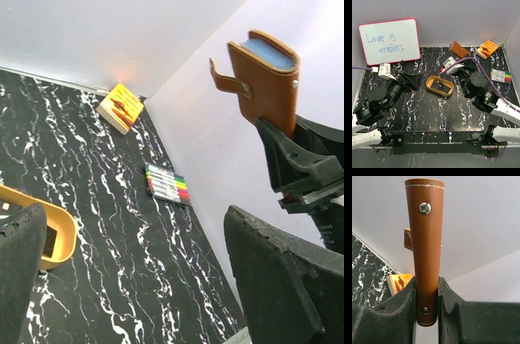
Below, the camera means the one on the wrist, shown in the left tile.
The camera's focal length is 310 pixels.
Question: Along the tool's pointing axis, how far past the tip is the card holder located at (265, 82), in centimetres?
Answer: About 15.4 centimetres along the axis.

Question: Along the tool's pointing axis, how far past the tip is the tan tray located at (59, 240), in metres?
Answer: Something like 0.179 metres.

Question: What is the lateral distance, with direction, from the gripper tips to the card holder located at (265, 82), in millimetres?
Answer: Best guess: 113 millimetres right.

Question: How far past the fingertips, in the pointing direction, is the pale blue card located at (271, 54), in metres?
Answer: Close to 0.165 metres.

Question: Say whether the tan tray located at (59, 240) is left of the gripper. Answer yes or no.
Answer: yes

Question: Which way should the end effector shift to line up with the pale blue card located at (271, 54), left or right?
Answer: Going by the photo, right.

